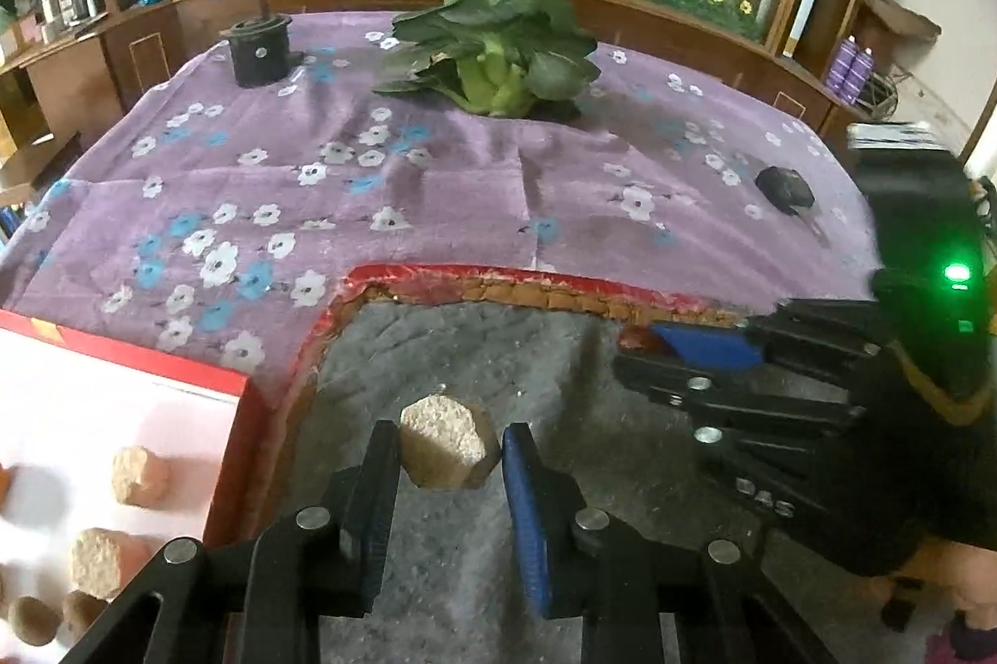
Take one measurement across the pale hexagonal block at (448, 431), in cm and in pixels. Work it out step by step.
Actual size ≈ 2.7 cm
Opposite edges: (445, 394), (453, 491)
Apparent size = √((453 − 445)² + (491 − 394)²) = 97 px
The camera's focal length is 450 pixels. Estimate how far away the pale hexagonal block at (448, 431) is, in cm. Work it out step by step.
Distance = focal length × actual size ÷ apparent size = 450 × 2.7 ÷ 97 = 12.5 cm
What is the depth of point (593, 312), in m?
0.20
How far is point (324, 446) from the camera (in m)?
0.16
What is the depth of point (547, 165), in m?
0.28
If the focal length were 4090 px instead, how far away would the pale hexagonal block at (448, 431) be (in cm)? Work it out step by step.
Distance = focal length × actual size ÷ apparent size = 4090 × 2.7 ÷ 97 = 113.8 cm
